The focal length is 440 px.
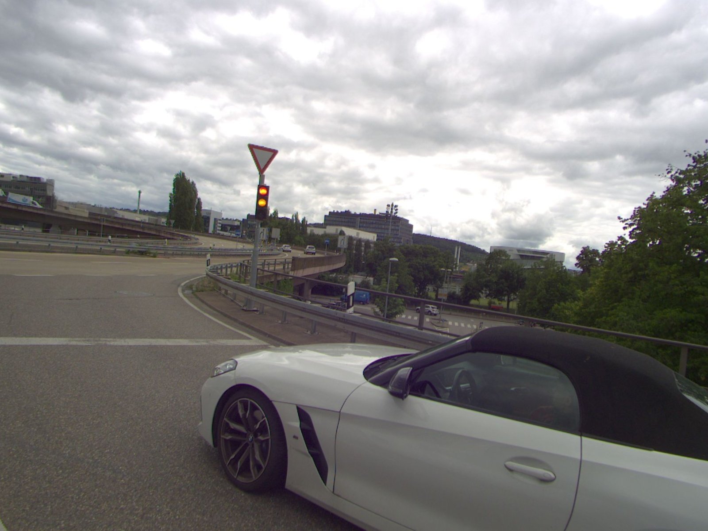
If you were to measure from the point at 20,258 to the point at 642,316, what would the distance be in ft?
90.8

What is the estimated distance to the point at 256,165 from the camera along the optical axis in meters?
12.0

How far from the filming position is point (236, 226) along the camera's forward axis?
5274 centimetres

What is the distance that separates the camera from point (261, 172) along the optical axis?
476 inches

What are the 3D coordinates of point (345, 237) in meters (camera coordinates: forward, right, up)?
(60.78, -1.05, 3.75)

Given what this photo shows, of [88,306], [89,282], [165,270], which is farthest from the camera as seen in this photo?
[165,270]

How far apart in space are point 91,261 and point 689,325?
1128 inches

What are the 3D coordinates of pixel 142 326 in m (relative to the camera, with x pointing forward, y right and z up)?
(8.41, -3.96, -1.11)

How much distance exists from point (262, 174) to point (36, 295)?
19.6 feet

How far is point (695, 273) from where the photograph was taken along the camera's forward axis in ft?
48.5

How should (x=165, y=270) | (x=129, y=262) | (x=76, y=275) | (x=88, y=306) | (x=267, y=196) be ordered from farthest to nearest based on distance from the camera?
(x=129, y=262) → (x=165, y=270) → (x=76, y=275) → (x=267, y=196) → (x=88, y=306)

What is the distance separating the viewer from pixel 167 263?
3125 centimetres

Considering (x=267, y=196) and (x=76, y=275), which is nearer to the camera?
(x=267, y=196)

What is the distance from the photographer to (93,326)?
7835 millimetres

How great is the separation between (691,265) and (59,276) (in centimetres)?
2161

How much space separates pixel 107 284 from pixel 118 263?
12449mm

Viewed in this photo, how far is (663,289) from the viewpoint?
44.2 feet

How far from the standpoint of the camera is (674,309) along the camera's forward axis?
46.2ft

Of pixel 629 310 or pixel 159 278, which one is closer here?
pixel 629 310

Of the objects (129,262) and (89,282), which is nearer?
(89,282)

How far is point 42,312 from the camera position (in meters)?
8.56

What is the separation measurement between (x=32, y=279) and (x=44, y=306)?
5.81 m

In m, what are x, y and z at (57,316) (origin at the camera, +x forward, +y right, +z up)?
(8.29, -5.42, -0.91)
